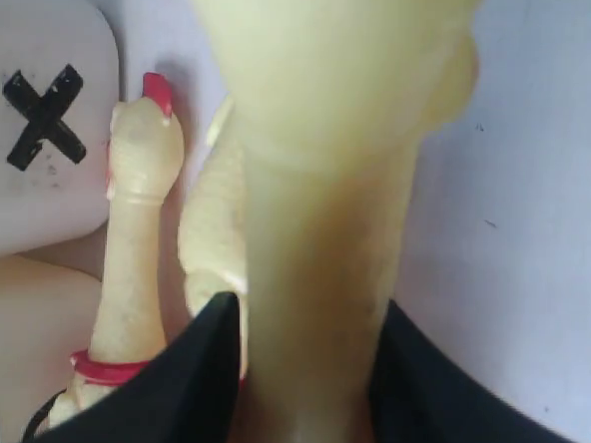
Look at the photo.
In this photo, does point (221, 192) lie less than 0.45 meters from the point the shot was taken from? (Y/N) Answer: Y
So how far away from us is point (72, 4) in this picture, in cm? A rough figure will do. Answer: 28 centimeters
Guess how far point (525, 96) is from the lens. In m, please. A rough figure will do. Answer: 0.19 meters
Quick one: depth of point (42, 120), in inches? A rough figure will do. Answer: 10 inches
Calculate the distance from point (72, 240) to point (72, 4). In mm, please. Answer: 156 millimeters
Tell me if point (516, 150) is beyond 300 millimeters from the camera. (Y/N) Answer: N
